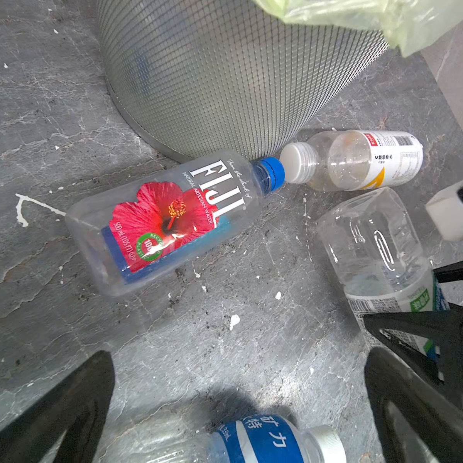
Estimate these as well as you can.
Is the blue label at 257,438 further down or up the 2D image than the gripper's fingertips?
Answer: Down
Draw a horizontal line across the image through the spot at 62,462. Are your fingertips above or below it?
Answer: Above
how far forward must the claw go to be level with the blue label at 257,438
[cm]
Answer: 2.8
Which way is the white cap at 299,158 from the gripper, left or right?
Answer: right
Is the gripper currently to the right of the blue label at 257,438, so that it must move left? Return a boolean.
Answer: False
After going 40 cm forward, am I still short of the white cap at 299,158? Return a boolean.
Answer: False
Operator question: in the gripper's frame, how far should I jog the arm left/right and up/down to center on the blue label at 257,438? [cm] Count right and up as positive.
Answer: 1.1, -10.4
